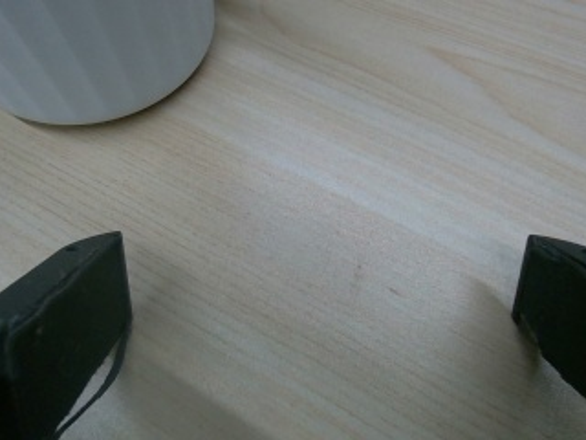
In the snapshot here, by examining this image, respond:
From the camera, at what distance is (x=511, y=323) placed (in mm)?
99

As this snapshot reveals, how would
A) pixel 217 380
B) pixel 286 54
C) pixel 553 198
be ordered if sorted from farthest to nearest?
pixel 286 54
pixel 553 198
pixel 217 380

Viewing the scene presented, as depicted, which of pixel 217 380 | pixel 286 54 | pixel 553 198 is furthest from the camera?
pixel 286 54

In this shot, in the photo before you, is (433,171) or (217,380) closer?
(217,380)

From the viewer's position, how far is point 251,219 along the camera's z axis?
111 millimetres

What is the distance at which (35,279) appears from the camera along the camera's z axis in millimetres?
62

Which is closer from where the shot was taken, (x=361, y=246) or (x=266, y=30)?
(x=361, y=246)

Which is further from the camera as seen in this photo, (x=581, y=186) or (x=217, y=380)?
(x=581, y=186)

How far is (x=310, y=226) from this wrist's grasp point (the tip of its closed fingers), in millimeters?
6

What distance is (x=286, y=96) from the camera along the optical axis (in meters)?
0.131

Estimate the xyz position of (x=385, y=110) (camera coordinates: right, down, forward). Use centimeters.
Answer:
(3.0, -3.5, 12.9)

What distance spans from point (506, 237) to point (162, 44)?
109mm

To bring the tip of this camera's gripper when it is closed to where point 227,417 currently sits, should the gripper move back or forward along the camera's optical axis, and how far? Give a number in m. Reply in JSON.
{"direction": "back", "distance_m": 0.024}

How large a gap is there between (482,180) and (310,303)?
0.208 feet

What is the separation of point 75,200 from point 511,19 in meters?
0.165

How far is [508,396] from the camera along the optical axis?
92 mm

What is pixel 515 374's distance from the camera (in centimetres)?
9.4

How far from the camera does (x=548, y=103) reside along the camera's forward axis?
0.132 meters

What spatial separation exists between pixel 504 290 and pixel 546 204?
3.1 centimetres

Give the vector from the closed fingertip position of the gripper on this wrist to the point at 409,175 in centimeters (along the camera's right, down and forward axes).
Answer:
(2.8, -2.0, 0.6)

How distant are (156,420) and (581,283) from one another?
3.49 inches

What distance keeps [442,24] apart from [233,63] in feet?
0.260

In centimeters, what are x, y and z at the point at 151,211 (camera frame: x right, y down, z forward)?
(-4.0, -0.2, 11.1)

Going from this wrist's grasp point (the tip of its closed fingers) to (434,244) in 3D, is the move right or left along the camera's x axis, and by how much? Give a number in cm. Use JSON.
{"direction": "right", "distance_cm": 3.2}

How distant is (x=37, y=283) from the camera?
0.062 meters

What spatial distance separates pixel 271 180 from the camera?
0.382ft

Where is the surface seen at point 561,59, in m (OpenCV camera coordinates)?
(0.095, -0.057, 0.141)
